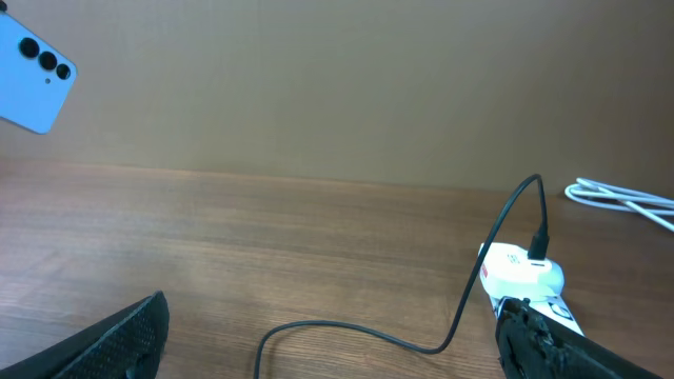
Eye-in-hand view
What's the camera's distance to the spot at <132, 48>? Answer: 60.3 cm
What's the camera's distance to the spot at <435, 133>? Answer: 59.1 cm
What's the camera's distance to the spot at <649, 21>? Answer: 48.1 cm
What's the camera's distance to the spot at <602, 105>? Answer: 53.6 cm
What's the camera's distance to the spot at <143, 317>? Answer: 8.3 cm
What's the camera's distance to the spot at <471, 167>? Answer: 60.9 cm
